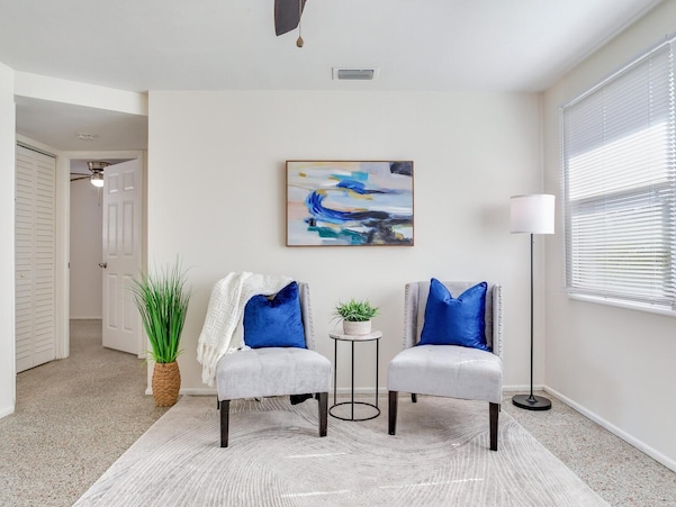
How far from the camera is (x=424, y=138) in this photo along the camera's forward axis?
3.56 meters

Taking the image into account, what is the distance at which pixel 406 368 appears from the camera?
259 cm

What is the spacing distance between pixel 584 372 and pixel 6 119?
4270mm

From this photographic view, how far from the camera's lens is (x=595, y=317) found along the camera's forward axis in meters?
2.88

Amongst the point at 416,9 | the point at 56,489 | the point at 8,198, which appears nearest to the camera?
the point at 56,489

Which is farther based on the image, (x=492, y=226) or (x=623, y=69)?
(x=492, y=226)

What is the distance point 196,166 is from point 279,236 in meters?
0.84

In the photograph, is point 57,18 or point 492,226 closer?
point 57,18

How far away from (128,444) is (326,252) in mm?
1824

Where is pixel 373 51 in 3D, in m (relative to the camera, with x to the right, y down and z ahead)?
(0.23, -1.28, 2.86)

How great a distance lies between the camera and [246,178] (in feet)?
11.5

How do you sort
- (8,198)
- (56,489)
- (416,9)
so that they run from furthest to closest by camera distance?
(8,198), (416,9), (56,489)

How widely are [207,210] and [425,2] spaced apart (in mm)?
2103

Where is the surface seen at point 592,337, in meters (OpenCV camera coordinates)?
(1.64, 0.55, 2.91)

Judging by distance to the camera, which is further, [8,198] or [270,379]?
[8,198]

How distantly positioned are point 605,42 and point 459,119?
3.54ft

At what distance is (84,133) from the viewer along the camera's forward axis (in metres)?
4.11

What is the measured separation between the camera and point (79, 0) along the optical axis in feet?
7.52

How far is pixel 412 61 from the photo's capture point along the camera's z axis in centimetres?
301

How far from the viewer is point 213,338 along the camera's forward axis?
297cm

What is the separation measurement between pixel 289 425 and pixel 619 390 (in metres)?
1.98

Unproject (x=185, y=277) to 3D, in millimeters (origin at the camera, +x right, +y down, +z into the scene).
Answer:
(-1185, 183, 3485)

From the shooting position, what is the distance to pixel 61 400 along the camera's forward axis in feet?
10.8
